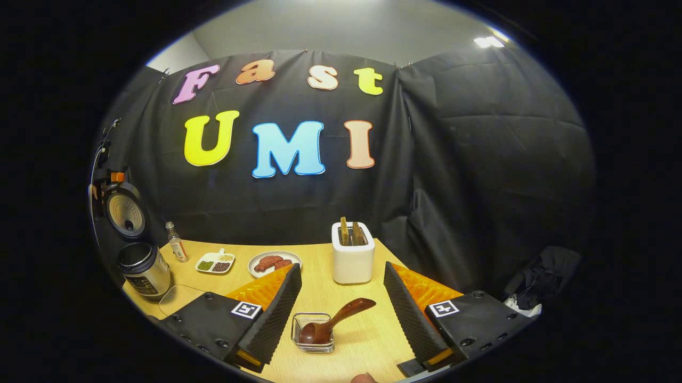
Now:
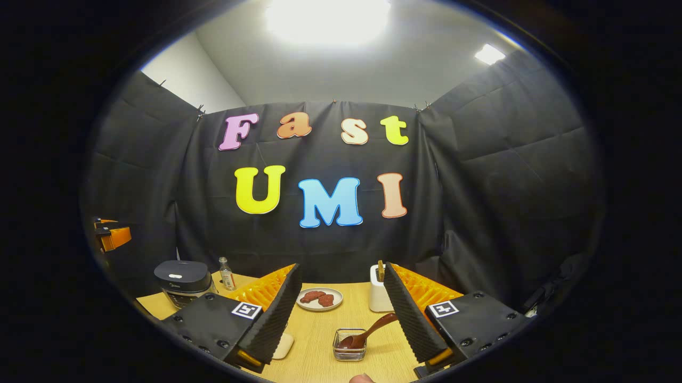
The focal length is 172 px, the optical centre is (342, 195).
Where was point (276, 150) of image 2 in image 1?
[232, 97]
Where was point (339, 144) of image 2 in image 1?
[304, 89]
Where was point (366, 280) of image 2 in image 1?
[327, 240]
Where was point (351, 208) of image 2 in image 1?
[312, 154]
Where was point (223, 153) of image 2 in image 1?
[176, 107]
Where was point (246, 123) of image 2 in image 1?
[205, 75]
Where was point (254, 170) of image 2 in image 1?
[206, 118]
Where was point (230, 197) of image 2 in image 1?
[178, 150]
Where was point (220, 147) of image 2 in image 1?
[175, 100]
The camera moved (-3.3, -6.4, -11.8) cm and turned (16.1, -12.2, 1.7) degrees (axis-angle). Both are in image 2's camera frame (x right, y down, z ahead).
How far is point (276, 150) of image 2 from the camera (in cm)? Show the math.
Same point in image 1: (232, 97)
Lens distortion: too large to triangulate
Depth by eye ≈ 105.3 cm
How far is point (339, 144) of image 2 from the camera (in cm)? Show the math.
Same point in image 1: (304, 89)
Lens distortion: too large to triangulate
Depth by eye ≈ 114.6 cm
